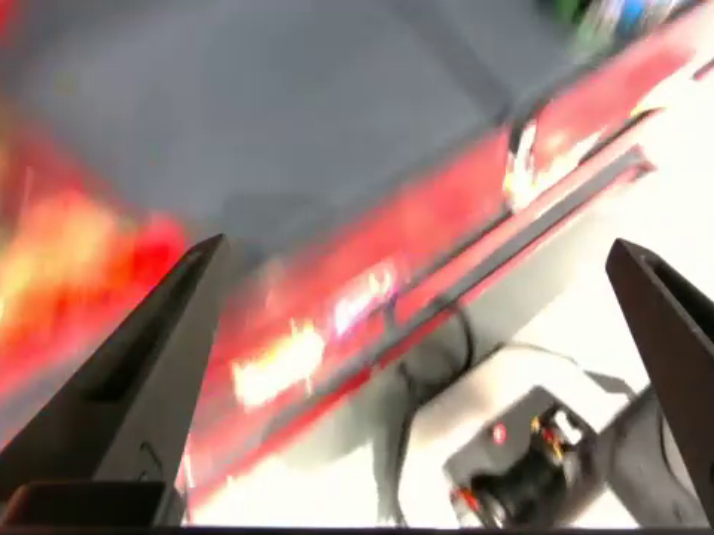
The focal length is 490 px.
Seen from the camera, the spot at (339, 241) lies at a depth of 21 cm.
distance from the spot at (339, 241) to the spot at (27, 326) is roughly 12 cm
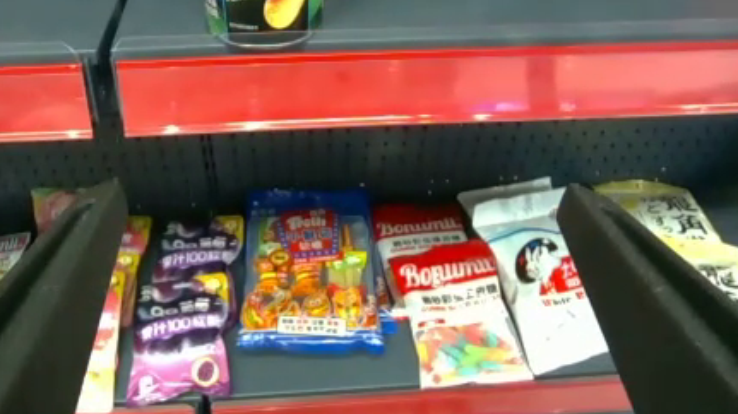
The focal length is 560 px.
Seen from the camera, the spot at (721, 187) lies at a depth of 89 cm.
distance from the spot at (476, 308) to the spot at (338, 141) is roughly 27 cm
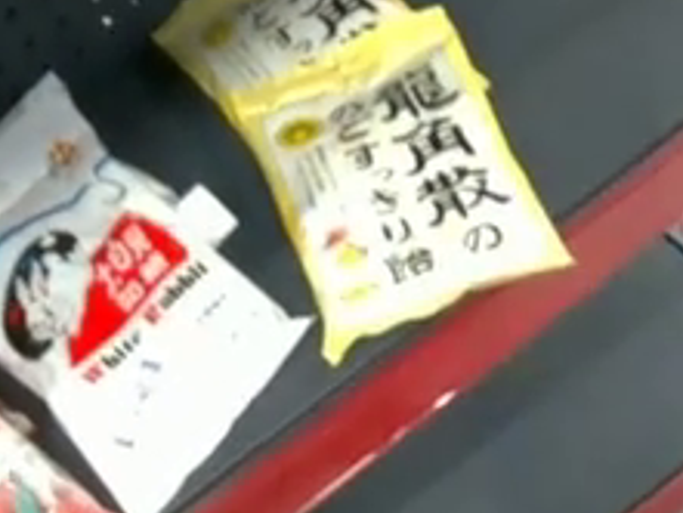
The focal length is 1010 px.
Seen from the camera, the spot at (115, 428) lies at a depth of 51 cm.
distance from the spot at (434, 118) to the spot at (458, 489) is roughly 43 cm
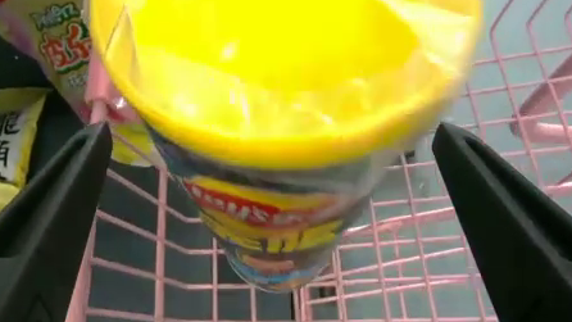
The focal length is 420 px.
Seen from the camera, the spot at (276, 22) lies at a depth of 7 cm.
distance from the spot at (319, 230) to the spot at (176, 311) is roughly 28 cm
